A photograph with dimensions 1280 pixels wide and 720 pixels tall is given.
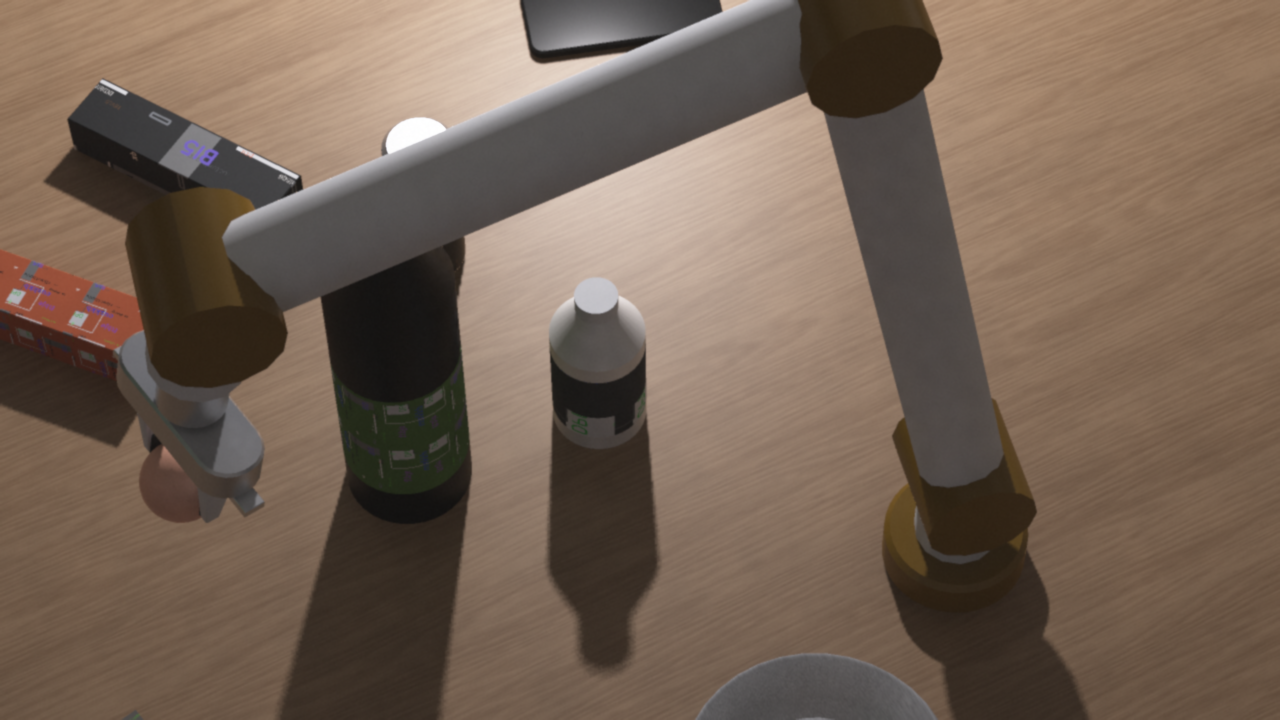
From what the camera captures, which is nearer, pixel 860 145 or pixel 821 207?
pixel 860 145

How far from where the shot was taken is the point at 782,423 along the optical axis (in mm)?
2383

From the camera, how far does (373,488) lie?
2.310 meters

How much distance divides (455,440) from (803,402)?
266 mm

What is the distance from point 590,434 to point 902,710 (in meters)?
0.302

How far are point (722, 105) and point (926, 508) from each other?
501 millimetres

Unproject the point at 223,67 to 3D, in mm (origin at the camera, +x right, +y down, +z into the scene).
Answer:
(-318, -223, 2566)

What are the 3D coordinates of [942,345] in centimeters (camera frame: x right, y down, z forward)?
(18.4, -0.9, 204.3)

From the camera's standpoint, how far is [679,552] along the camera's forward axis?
2325 mm

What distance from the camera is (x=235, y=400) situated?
2397 millimetres

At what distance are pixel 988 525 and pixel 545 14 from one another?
0.604 m

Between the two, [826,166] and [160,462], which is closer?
[160,462]

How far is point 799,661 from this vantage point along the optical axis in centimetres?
225.2

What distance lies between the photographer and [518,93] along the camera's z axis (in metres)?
2.550

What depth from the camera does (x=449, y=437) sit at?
2.275 meters

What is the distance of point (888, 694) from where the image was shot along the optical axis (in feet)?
7.356

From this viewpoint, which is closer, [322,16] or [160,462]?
[160,462]

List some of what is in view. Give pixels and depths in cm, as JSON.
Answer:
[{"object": "bottle", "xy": [598, 366], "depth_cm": 228.9}]
